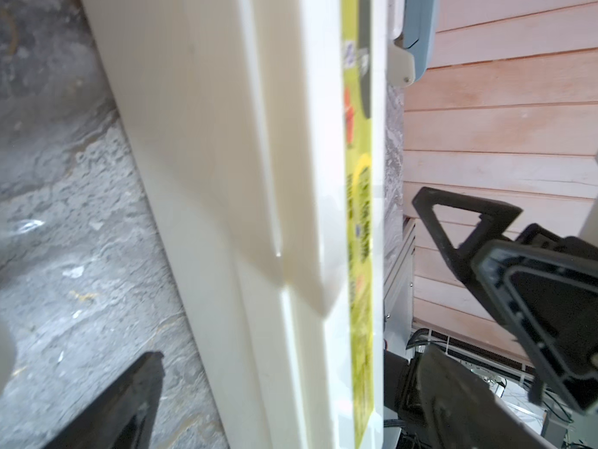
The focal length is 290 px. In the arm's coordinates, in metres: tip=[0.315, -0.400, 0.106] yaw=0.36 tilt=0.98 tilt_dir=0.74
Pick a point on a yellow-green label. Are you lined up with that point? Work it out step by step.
Yellow-green label: pixel (356, 4)
Where the gripper would land if it went straight down: (146, 286)
Offset right in the image ≈ 0.014 m
Offset up in the image ≈ 0.102 m
Image right, in the arm's axes = (cos(yaw), sin(yaw)) = (cos(0.36), sin(0.36)) = (0.936, 0.352)
Image up, in the arm's axes = (-sin(yaw), cos(yaw)) = (-0.352, 0.936)
Move = offset right × image right + offset up × image up = 0.014 × (0.936, 0.352) + 0.102 × (-0.352, 0.936) = (-0.023, 0.100) m
Target = tip + move = (0.315, -0.400) + (-0.023, 0.100) = (0.292, -0.300) m
Distance to move = √((-0.023)² + 0.100²) = 0.103 m
Lined up (within 0.02 m)? 0.103 ≥ 0.02, so no
